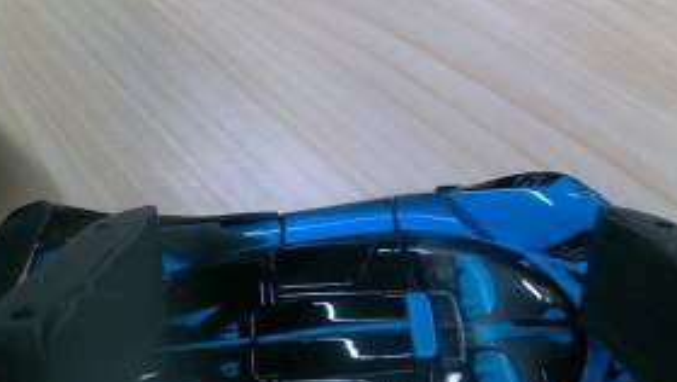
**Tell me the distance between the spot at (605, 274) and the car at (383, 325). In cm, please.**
About 3.7 centimetres

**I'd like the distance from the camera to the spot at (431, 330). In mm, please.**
About 90 millimetres

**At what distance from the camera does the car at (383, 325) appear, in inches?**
About 3.6 inches

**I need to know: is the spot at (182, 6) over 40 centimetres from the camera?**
No

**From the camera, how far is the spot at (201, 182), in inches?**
About 5.8 inches

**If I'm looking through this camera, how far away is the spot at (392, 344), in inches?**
About 3.5 inches

